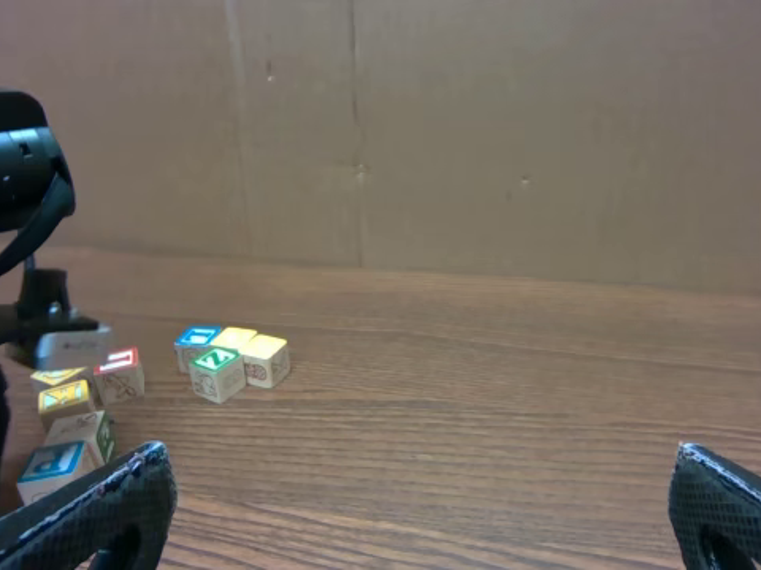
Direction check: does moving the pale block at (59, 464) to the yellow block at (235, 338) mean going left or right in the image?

right

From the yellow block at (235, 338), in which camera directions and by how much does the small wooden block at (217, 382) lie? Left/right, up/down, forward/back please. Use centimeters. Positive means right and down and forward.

-0.1, +3.1, -3.6

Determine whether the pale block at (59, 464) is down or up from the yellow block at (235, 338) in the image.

down

